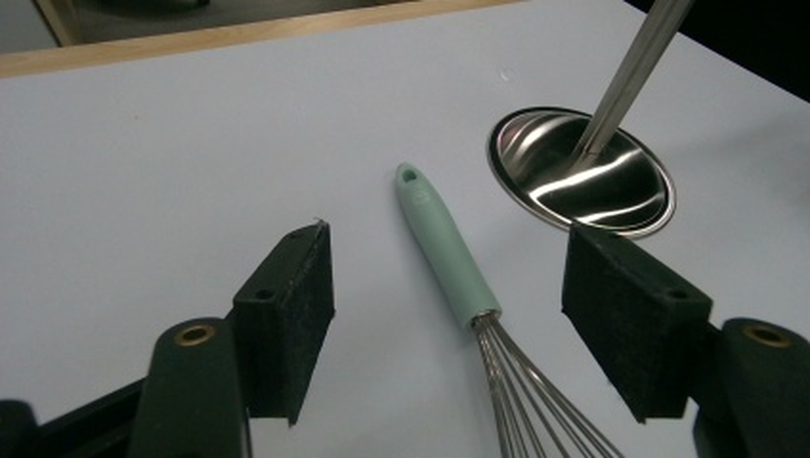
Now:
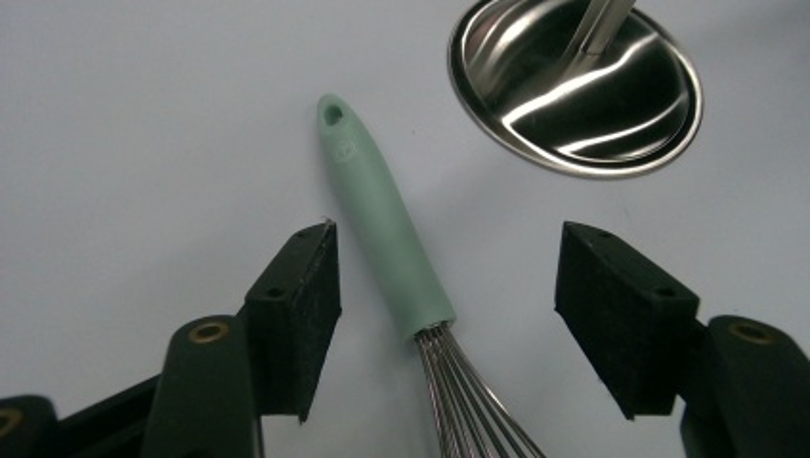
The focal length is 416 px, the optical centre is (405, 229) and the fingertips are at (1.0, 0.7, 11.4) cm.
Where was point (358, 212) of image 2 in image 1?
[429, 239]
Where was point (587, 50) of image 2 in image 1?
[589, 151]
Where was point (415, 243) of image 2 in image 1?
[471, 261]
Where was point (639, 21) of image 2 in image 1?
[626, 138]
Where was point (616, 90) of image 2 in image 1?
[612, 180]
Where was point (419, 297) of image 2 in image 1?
[472, 294]
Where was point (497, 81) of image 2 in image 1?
[524, 167]
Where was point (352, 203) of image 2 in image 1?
[424, 232]
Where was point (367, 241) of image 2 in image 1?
[435, 258]
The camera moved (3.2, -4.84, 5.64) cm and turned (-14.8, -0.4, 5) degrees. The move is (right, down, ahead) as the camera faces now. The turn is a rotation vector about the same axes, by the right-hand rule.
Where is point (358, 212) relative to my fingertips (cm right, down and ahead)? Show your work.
Match in image 1: (429, 239)
Lens distortion: small
Without the rotation = (429, 239) rotated by (14.8, 0.4, -5) degrees = (429, 127)
Disparity in y = 127 - 212 = -85 px
Pixels from centre = 127 - 229 = -102 px
Depth = (focal length · move down - pixels from centre · move ahead) / disparity = (416 · (-4.84) - (-102) · 5.64) / (-85) = (-2013.44 - (-575.28)) / (-85) = -1438.16 / (-85) = 16.9 cm
Right of the camera = (x - centre x) · depth / focal length = (358 - 405) · 16.9 / 416 = -1.9 cm
Down from the camera = (y - centre y) · depth / focal length = (212 - 229) · 16.9 / 416 = -0.7 cm
From the fingertips = (right, down, depth) - fingertips = (-1.9, -0.7, 16.9) - (1.0, 0.7, 11.4) = (-2.9, -1.4, 5.5) cm
If I closed now, would that point be between the fingertips? no
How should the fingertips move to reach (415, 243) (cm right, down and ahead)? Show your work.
Match in image 1: (471, 261)
Lens distortion: small
Without the rotation = (471, 261) rotated by (14.8, 0.4, -5) degrees = (473, 147)
Disparity in y = 147 - 243 = -96 px
Pixels from centre = 147 - 229 = -82 px
Depth = (focal length · move down - pixels from centre · move ahead) / disparity = (416 · (-4.84) - (-82) · 5.64) / (-96) = (-2013.44 - (-462.48)) / (-96) = -1550.96 / (-96) = 16.2 cm
Right of the camera = (x - centre x) · depth / focal length = (415 - 405) · 16.2 / 416 = 0.4 cm
Down from the camera = (y - centre y) · depth / focal length = (243 - 229) · 16.2 / 416 = 0.5 cm
From the fingertips = (right, down, depth) - fingertips = (0.4, 0.5, 16.2) - (1.0, 0.7, 11.4) = (-0.6, -0.2, 4.8) cm
If I closed now, would that point be between the fingertips? no
